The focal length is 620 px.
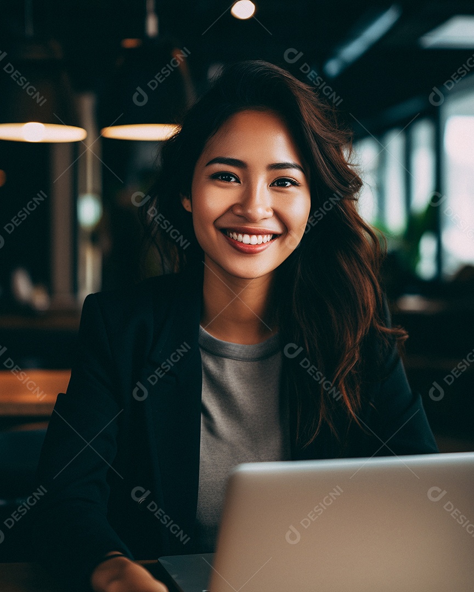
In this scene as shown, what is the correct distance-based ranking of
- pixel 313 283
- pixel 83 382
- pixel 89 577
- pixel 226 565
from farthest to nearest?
pixel 313 283
pixel 83 382
pixel 89 577
pixel 226 565

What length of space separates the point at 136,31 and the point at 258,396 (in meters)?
4.72

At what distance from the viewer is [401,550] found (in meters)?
0.76

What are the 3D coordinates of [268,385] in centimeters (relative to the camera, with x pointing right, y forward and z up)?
(8, 151, -22)

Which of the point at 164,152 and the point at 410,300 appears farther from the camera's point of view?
the point at 410,300

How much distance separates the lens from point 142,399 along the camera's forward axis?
1.35m

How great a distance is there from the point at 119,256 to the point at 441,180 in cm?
402

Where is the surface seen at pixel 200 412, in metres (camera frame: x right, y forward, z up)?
(-0.08, 1.38, -0.26)

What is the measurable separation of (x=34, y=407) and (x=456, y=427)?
281 cm

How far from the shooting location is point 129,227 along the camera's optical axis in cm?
433

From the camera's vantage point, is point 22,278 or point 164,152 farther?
point 22,278

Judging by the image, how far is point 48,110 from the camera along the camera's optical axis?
2438 millimetres

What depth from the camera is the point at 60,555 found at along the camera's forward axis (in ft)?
3.32

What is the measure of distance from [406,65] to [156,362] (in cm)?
604

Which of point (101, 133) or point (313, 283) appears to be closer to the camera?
point (313, 283)

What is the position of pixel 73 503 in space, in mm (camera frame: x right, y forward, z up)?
(-297, 1133, -376)

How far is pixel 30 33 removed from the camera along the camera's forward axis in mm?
3006

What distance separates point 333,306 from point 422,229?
5.33 m

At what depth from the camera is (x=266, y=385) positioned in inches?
59.4

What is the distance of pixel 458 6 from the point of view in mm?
5219

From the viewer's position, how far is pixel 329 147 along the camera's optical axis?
1.51 m

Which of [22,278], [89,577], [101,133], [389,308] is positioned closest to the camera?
[89,577]

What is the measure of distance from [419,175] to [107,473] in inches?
276
